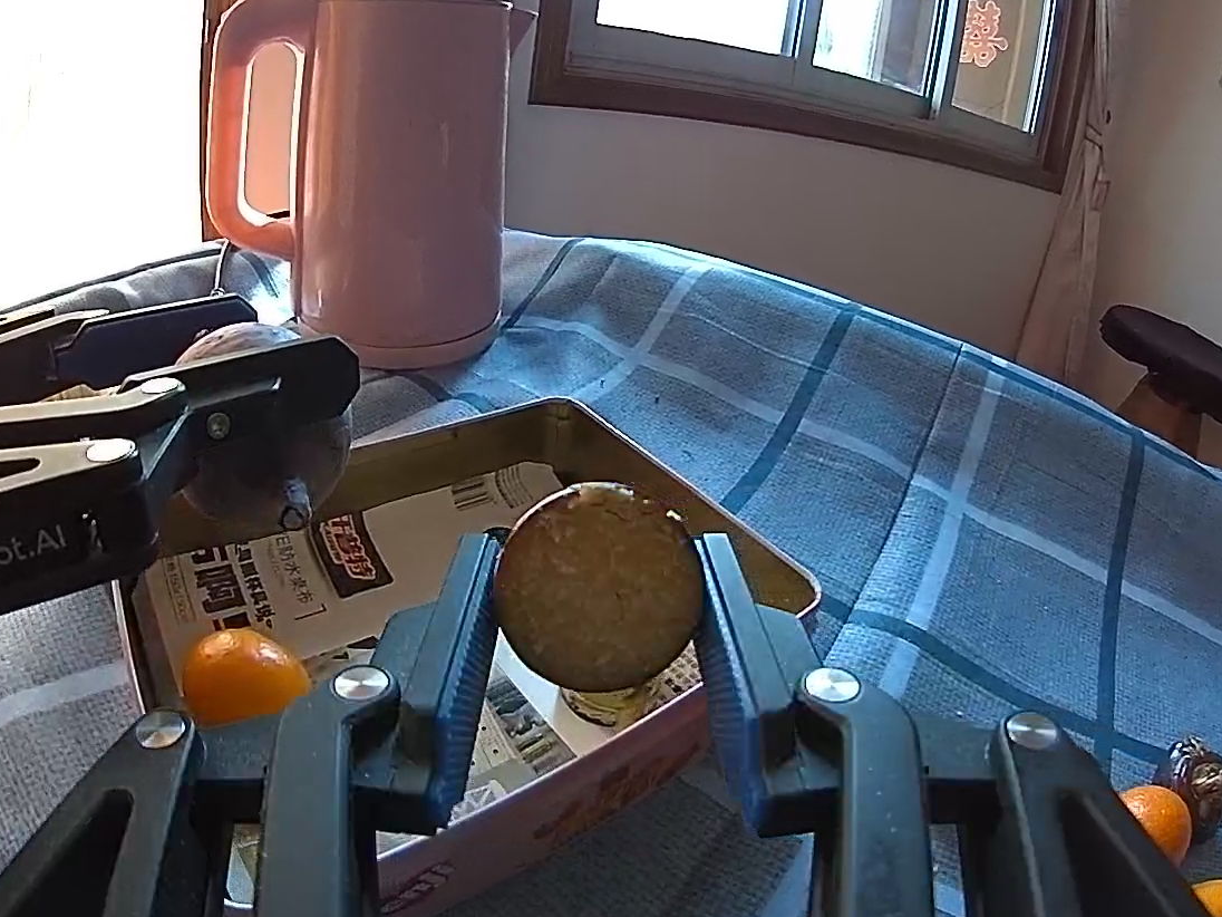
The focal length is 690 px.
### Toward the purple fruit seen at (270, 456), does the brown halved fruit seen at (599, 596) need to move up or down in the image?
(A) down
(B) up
B

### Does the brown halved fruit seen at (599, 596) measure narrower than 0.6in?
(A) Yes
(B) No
B

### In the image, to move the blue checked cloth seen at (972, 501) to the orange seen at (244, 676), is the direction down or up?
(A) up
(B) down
B

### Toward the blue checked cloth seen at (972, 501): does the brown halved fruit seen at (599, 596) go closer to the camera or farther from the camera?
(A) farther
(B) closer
A

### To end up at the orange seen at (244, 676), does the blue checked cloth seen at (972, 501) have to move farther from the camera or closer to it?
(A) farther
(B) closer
B

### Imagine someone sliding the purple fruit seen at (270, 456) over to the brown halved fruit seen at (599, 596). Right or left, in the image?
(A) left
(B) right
B

